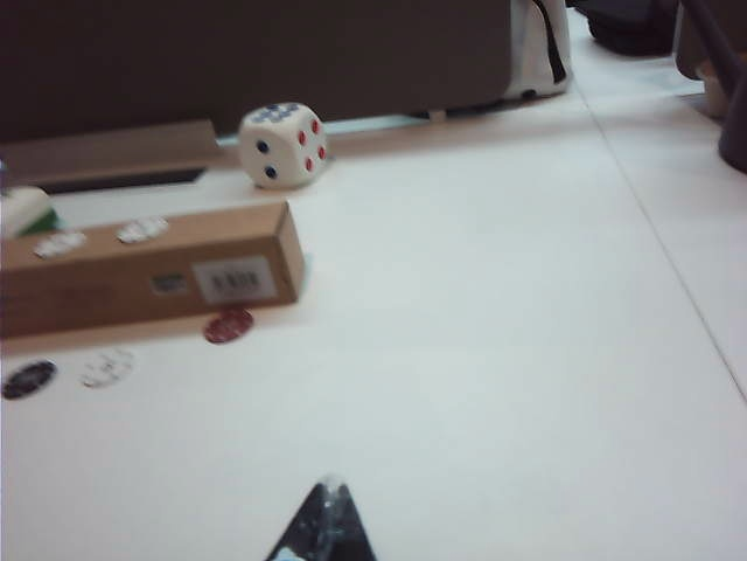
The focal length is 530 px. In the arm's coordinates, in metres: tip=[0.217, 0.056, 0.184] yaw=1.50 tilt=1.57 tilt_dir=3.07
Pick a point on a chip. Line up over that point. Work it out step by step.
Chip: pixel (228, 326)
Where the gripper would land: below the picture
Gap right in the picture ≈ -0.146 m
Gap up in the picture ≈ 0.277 m
Picture right, in the arm's axes = (cos(yaw), sin(yaw)) = (cos(1.50), sin(1.50)) = (0.071, 0.997)
Picture up, in the arm's axes = (-sin(yaw), cos(yaw)) = (-0.997, 0.071)
Move = gap right × picture right + gap up × picture up = -0.146 × (0.071, 0.997) + 0.277 × (-0.997, 0.071) = (-0.287, -0.126) m
Goal = tip + move = (0.217, 0.056) + (-0.287, -0.126) = (-0.070, -0.070) m
Distance to move = √((-0.287)² + (-0.126)²) = 0.313 m
Lined up before the move (within 0.02 m)? 0.313 ≥ 0.02, so no
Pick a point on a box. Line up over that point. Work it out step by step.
Box: pixel (141, 282)
Where the gripper would land: below the picture
Gap right in the picture ≈ -0.212 m
Gap up in the picture ≈ 0.298 m
Picture right, in the arm's axes = (cos(yaw), sin(yaw)) = (cos(1.50), sin(1.50)) = (0.071, 0.997)
Picture up, in the arm's axes = (-sin(yaw), cos(yaw)) = (-0.997, 0.071)
Move = gap right × picture right + gap up × picture up = -0.212 × (0.071, 0.997) + 0.298 × (-0.997, 0.071) = (-0.312, -0.190) m
Goal = tip + move = (0.217, 0.056) + (-0.312, -0.190) = (-0.095, -0.134) m
Distance to move = √((-0.312)² + (-0.190)²) = 0.365 m
Lined up before the move (within 0.02 m)? 0.365 ≥ 0.02, so no
